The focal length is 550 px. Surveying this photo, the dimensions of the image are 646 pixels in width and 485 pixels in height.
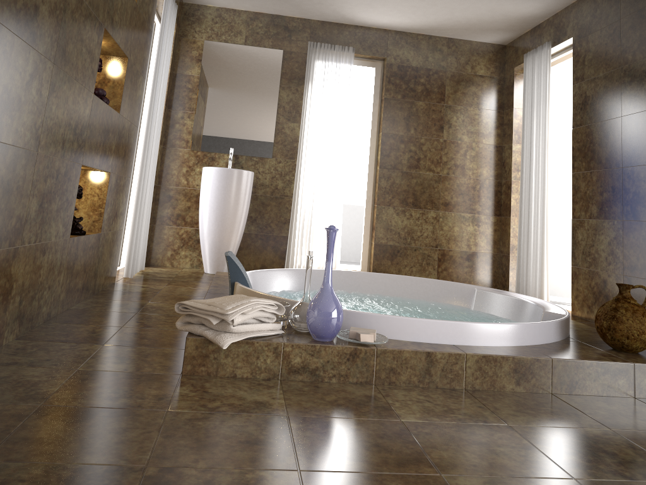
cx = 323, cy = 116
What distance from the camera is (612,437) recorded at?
1.60 metres

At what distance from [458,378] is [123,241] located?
349cm

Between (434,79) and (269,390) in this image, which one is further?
(434,79)

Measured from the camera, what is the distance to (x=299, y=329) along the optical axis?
2.09 m

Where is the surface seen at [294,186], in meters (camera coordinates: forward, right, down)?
(5.14, -0.26, 0.66)

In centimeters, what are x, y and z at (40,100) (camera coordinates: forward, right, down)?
(209, -108, -6)

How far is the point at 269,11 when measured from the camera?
537 cm

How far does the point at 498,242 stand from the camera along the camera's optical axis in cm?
537

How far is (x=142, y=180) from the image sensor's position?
398cm

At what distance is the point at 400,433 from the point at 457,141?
420cm

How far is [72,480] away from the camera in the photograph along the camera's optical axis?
1.10 metres

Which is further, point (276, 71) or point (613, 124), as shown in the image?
point (276, 71)

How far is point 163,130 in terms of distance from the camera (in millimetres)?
4984

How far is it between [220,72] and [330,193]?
157 cm

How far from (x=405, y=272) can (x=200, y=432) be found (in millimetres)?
4026

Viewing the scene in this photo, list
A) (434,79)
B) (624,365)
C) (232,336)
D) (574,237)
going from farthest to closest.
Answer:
1. (434,79)
2. (574,237)
3. (624,365)
4. (232,336)

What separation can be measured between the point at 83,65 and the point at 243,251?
291 cm

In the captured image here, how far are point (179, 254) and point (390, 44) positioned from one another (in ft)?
9.42

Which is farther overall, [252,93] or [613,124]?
[252,93]

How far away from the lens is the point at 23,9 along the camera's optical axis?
185 centimetres

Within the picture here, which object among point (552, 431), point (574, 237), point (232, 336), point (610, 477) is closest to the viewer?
point (610, 477)

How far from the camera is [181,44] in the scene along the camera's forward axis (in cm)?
526

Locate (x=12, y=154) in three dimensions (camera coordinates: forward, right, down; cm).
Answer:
(190, -108, 13)
